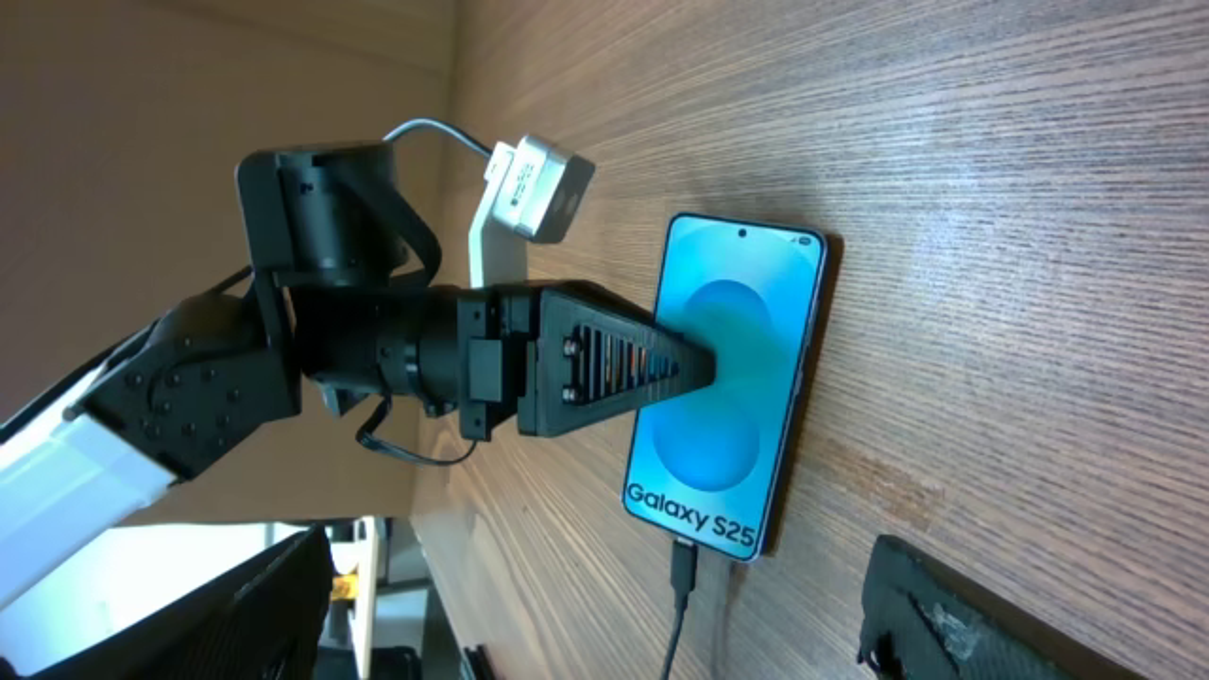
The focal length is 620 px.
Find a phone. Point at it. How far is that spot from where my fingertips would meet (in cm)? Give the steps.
Where the fingertips would meet: at (597, 563), depth ≈ 9.5 cm
Phone: at (741, 280), depth ≈ 25.8 cm
Forward = object depth − fingertip depth = 25.8 − 9.5 = 16.3 cm
Right of the fingertips ≈ 6.0 cm
Down from the fingertips ≈ -5.9 cm
Straight-line distance = √(forward² + right² + down²) = √(16.3² + 6.0² + (-5.9)²) = 18.3 cm
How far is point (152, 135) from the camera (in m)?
0.719
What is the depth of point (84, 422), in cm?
25.1
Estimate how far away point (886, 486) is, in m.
0.215
